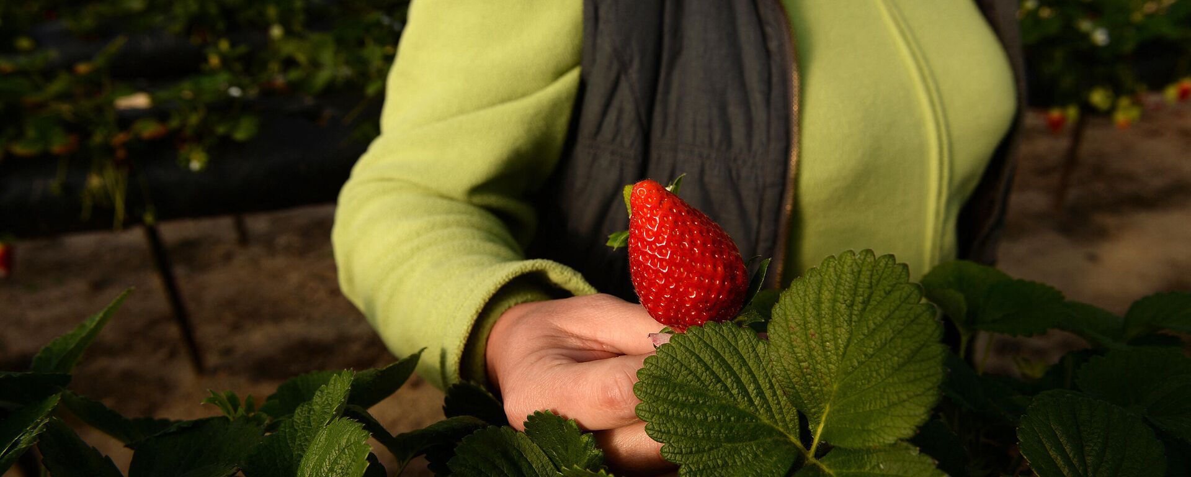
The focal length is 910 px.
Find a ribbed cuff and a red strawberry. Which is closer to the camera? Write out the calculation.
Ribbed cuff: pixel (490, 318), depth ≈ 51.5 cm
Red strawberry: pixel (682, 260), depth ≈ 34.8 cm
Comparison: 34.8 < 51.5
Closer: red strawberry
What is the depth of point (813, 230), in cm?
73.7
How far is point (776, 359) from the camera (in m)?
0.30
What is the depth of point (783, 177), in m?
0.68
